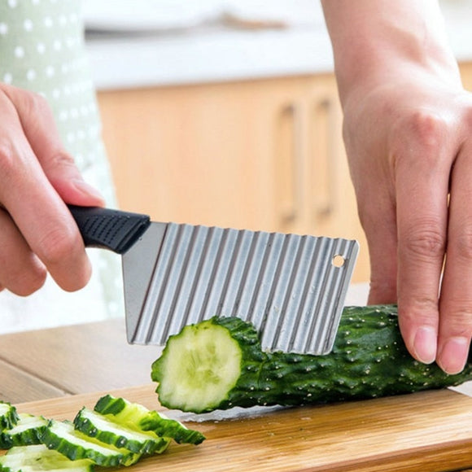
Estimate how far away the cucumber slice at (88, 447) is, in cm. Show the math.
Edge pixels: (46, 425), (130, 465)
Actual size: about 4.1 cm
Size in pixels = sqrt((130 - 46)^2 + (465 - 425)^2) = 93 px
Focal length: about 1980 px
Distance = focal length * actual size / size in pixels = 1980 * 4.1 / 93 = 87.3 cm
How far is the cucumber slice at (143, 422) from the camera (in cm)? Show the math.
Edge pixels: (96, 402), (204, 440)
Actual size: about 5.1 cm
Size in pixels = sqrt((204 - 96)^2 + (440 - 402)^2) = 114 px
Distance = focal length * actual size / size in pixels = 1980 * 5.1 / 114 = 88.6 cm
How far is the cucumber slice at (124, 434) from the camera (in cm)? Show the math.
Edge pixels: (75, 417), (163, 451)
Actual size: about 4.2 cm
Size in pixels = sqrt((163 - 75)^2 + (451 - 417)^2) = 94 px
Distance = focal length * actual size / size in pixels = 1980 * 4.2 / 94 = 88.5 cm
